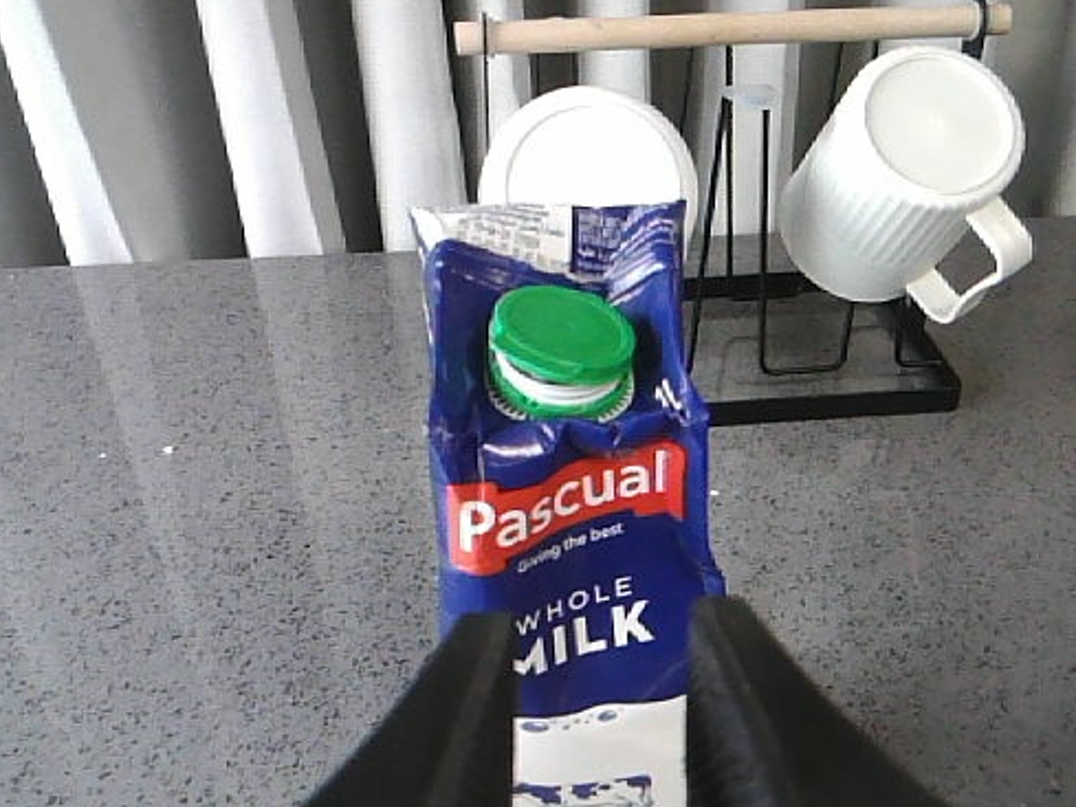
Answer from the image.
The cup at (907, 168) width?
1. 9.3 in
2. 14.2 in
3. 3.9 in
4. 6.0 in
3
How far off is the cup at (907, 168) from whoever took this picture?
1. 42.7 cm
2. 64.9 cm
1
